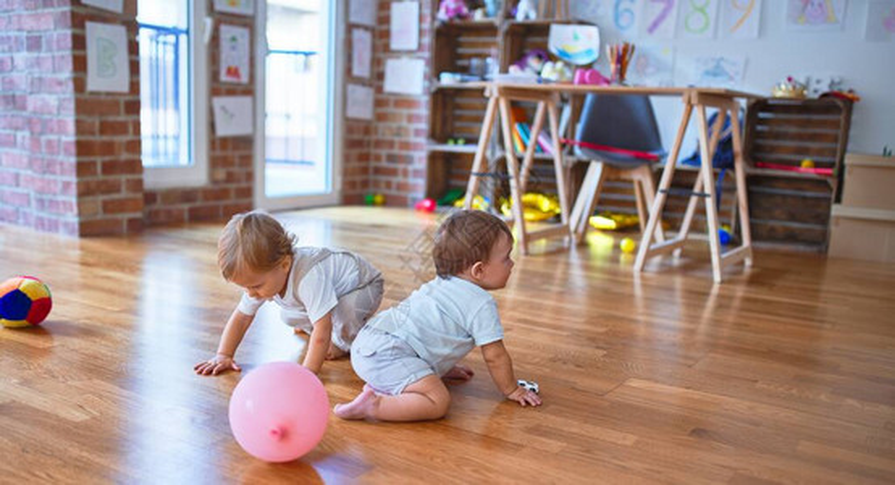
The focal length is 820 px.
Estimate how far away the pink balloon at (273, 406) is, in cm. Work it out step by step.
Edge pixels: (227, 413), (330, 413)
Actual size: about 15.0 cm
Size in pixels = 330 - 227 = 103 px
Depth = focal length * actual size / size in pixels = 820 * 15.0 / 103 = 119.4 cm
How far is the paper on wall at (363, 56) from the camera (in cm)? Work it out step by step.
Edge pixels: (361, 28), (361, 77)
Actual size: about 29.2 cm
Size in pixels = 77 - 28 = 49 px
Depth = focal length * actual size / size in pixels = 820 * 29.2 / 49 = 488.7 cm
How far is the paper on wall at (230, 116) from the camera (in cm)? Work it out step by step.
Edge pixels: (213, 116), (254, 116)
Actual size: about 20.4 cm
Size in pixels = 254 - 213 = 41 px
Depth = focal length * actual size / size in pixels = 820 * 20.4 / 41 = 408.0 cm
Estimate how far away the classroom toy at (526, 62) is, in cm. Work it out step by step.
Edge pixels: (508, 73), (548, 54)
Actual size: about 24.3 cm
Size in pixels = sqrt((548 - 508)^2 + (73 - 54)^2) = 44 px
Depth = focal length * actual size / size in pixels = 820 * 24.3 / 44 = 452.9 cm
